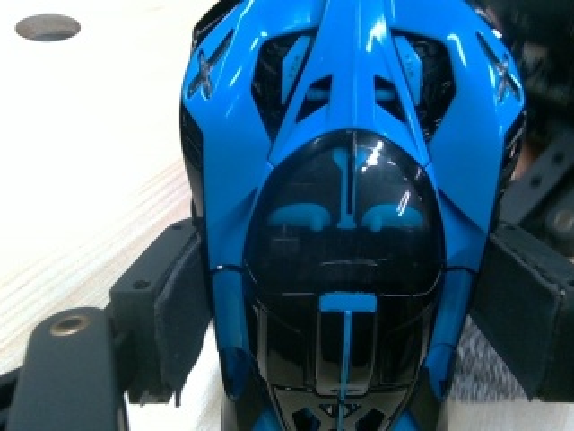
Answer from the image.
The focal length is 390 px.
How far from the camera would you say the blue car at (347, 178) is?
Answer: Around 7.2 centimeters
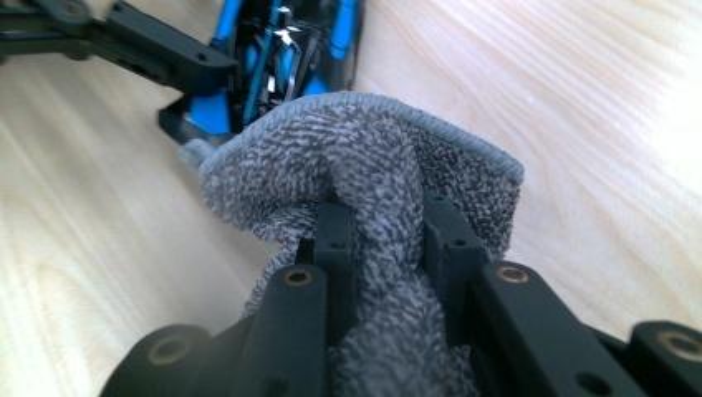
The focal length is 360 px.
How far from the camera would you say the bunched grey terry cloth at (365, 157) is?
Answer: Around 8.7 centimeters
